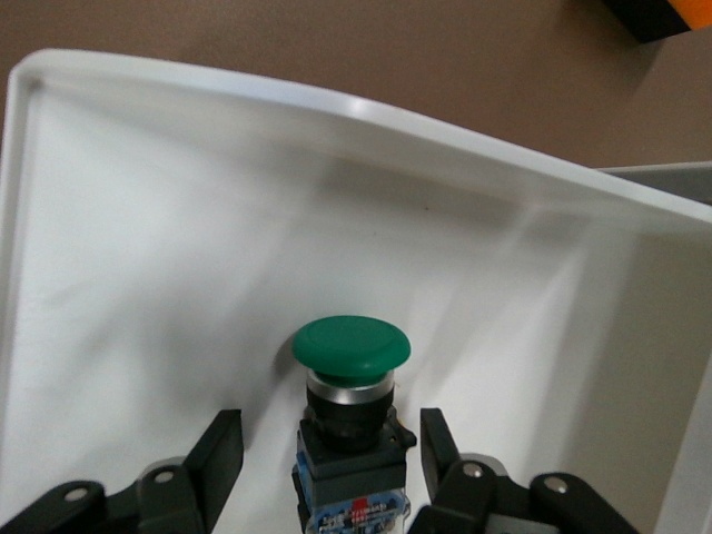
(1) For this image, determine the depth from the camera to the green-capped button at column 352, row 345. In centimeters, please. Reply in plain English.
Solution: In camera coordinates, the green-capped button at column 352, row 345 has a depth of 13.5 cm.
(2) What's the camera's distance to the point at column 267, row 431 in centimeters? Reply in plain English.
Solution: Along the camera's viewing axis, the point at column 267, row 431 is 15.8 cm out.
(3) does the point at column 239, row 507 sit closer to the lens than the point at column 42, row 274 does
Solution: No
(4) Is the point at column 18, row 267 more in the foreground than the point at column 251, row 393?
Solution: Yes
